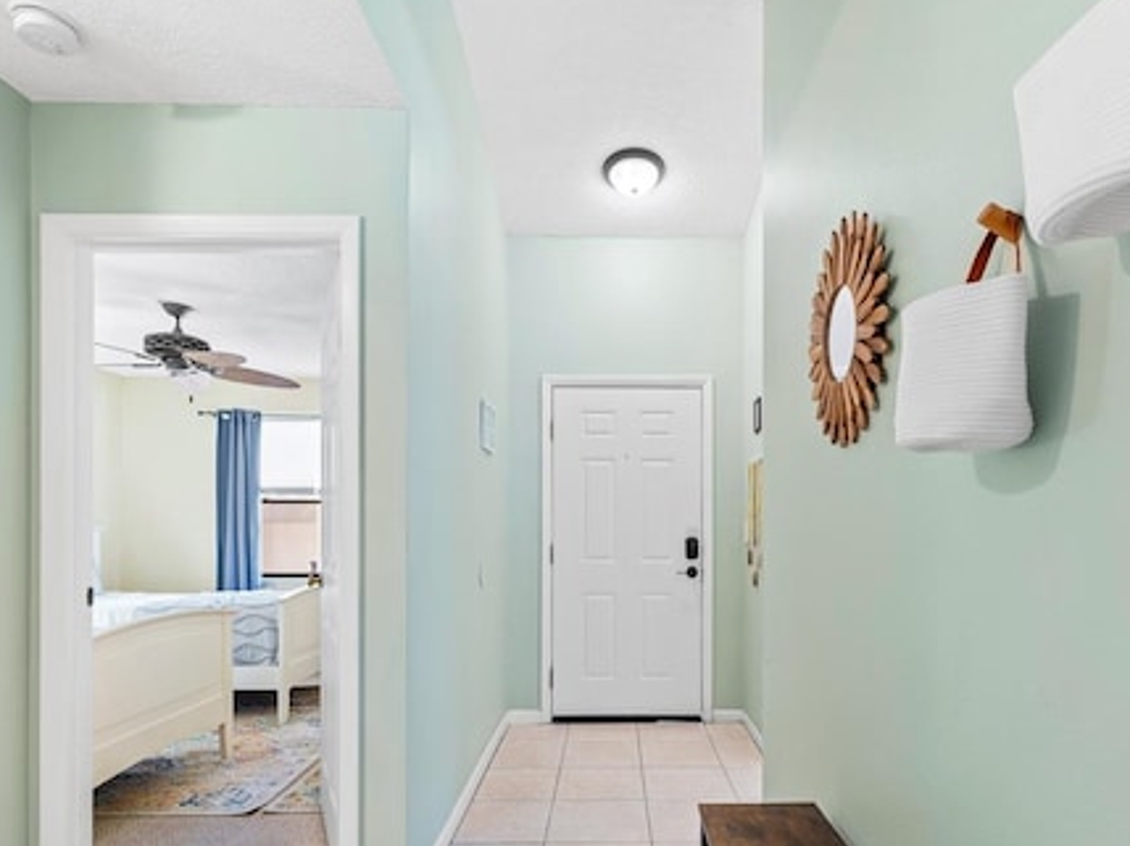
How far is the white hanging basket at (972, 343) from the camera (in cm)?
95.4
